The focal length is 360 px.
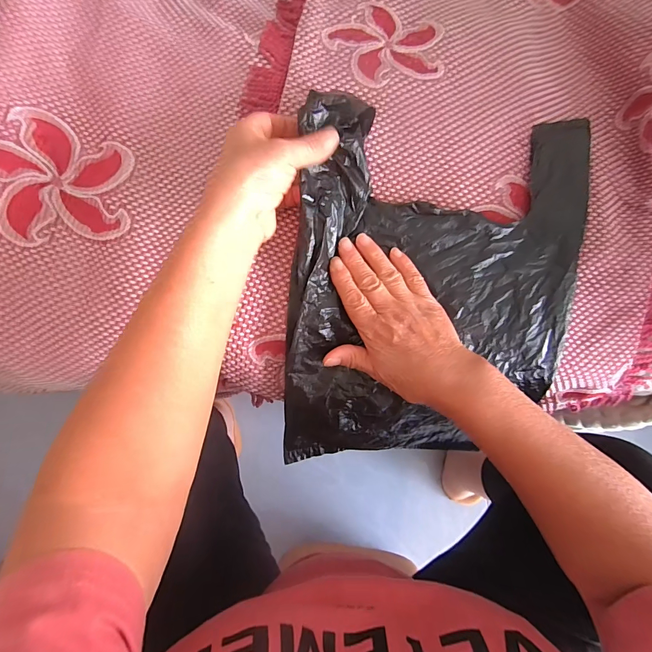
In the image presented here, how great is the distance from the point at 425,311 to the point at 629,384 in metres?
0.252

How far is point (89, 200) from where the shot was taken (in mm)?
348

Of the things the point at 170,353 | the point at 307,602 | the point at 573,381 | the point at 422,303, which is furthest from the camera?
the point at 573,381

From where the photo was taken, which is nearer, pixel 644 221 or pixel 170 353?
pixel 170 353

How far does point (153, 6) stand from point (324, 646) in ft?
1.910

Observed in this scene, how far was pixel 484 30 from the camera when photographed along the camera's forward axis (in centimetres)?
37.9

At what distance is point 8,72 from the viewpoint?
35.1 cm

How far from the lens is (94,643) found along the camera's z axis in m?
0.172

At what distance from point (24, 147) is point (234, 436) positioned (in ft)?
1.835

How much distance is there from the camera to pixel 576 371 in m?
0.363

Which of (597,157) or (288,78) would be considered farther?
(597,157)

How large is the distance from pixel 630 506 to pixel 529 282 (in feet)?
0.621

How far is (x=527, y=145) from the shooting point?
0.364 meters

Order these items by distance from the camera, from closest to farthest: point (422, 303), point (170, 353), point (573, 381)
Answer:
point (170, 353) → point (422, 303) → point (573, 381)

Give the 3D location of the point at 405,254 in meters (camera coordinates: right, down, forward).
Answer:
(0.077, -0.068, 0.345)

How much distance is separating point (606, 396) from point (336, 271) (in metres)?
0.338

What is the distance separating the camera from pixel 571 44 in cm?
40.3

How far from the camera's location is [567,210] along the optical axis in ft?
1.099

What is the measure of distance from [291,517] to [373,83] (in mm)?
741

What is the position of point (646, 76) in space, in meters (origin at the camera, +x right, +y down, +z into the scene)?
(0.321, -0.250, 0.350)

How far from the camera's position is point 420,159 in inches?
13.81

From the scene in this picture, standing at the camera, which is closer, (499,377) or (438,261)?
(499,377)

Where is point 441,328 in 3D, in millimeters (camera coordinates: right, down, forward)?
(105, 2, 324)
